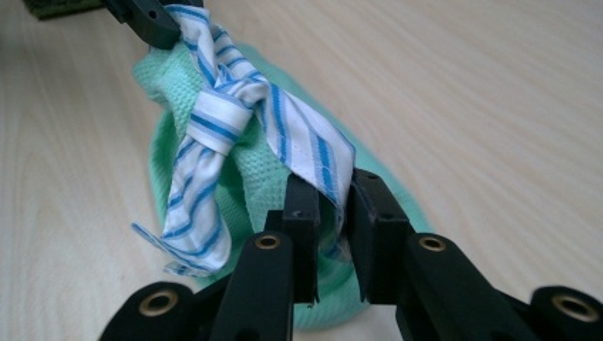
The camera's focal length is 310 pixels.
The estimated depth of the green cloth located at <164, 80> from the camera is 120 mm.
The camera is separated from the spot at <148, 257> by 153 mm.
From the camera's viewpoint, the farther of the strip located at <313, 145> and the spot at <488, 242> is the spot at <488, 242>.
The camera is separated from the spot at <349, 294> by 119 mm.
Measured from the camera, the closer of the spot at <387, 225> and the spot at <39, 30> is the spot at <387, 225>.
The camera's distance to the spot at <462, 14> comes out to 295 mm.
